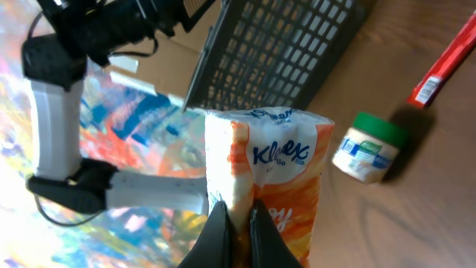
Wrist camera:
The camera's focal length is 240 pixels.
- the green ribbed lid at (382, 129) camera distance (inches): 11.8
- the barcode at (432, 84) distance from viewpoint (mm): 303
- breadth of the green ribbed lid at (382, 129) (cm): 2.3
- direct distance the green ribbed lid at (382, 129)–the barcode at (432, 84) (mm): 88
